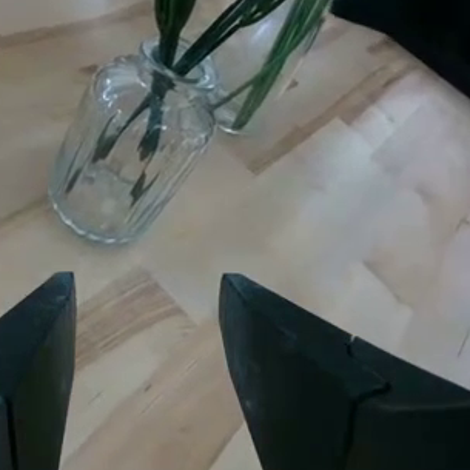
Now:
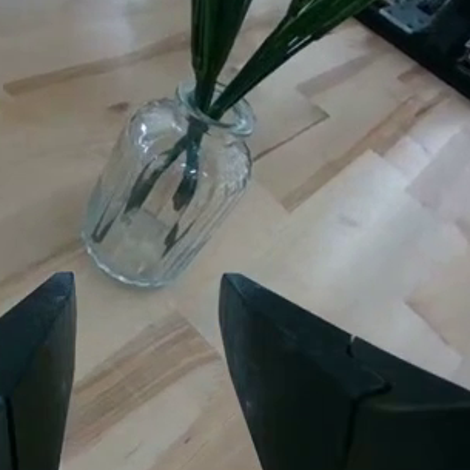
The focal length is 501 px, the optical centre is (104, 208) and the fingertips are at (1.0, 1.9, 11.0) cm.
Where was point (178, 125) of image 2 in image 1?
[142, 80]
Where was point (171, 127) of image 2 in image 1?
[135, 82]
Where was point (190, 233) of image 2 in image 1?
[153, 188]
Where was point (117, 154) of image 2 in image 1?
[82, 109]
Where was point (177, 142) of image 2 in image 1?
[142, 98]
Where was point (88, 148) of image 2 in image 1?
[57, 107]
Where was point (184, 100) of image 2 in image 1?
[148, 55]
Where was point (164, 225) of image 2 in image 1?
[127, 181]
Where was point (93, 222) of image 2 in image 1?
[59, 178]
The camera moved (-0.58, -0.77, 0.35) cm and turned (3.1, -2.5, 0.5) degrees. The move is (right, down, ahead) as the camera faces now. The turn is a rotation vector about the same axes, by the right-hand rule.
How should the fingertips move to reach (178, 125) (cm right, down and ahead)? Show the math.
Same point in image 1: (142, 80)
Lens distortion: small
Without the rotation = (142, 80) rotated by (-3.1, 2.5, -0.5) degrees = (162, 108)
Shift in y = 108 - 125 = -17 px
Pixels from centre = 108 - 208 = -100 px
Depth = (focal length · move down - pixels from centre · move ahead) / shift = (501 · (-0.77) - (-100) · 0.35) / (-17) = (-385.77 - (-35)) / (-17) = -350.77 / (-17) = 20.6 cm
Right of the camera = (x - centre x) · depth / focal length = (178 - 104) · 20.6 / 501 = 3.0 cm
Down from the camera = (y - centre y) · depth / focal length = (125 - 208) · 20.6 / 501 = -3.4 cm
From the fingertips = (right, down, depth) - fingertips = (3.0, -3.4, 20.6) - (1.0, 1.9, 11.0) = (2.0, -5.3, 9.6) cm
Between the fingers? no
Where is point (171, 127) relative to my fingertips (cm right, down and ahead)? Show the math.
Same point in image 1: (135, 82)
Lens distortion: small
Without the rotation = (135, 82) rotated by (-3.1, 2.5, -0.5) degrees = (156, 110)
Shift in y = 110 - 127 = -17 px
Pixels from centre = 110 - 208 = -98 px
Depth = (focal length · move down - pixels from centre · move ahead) / shift = (501 · (-0.77) - (-98) · 0.35) / (-17) = (-385.77 - (-34.3)) / (-17) = -351.47 / (-17) = 20.7 cm
Right of the camera = (x - centre x) · depth / focal length = (171 - 104) · 20.7 / 501 = 2.8 cm
Down from the camera = (y - centre y) · depth / focal length = (127 - 208) · 20.7 / 501 = -3.3 cm
From the fingertips = (right, down, depth) - fingertips = (2.8, -3.3, 20.7) - (1.0, 1.9, 11.0) = (1.8, -5.2, 9.7) cm
Between the fingers? no
